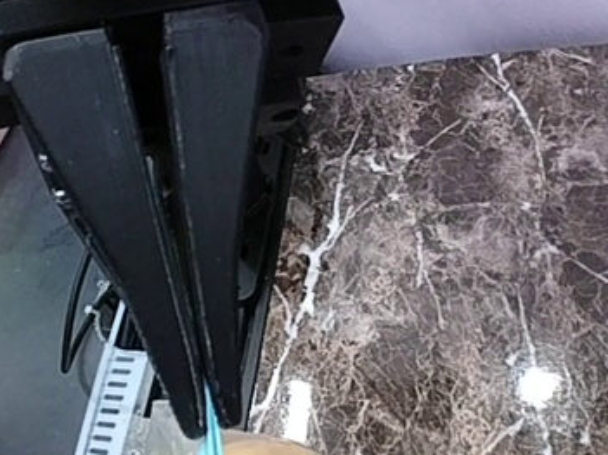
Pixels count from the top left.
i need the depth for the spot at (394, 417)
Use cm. 36.1
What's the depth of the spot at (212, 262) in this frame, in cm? 10.4
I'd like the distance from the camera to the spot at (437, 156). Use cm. 48.1
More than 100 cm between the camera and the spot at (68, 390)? no
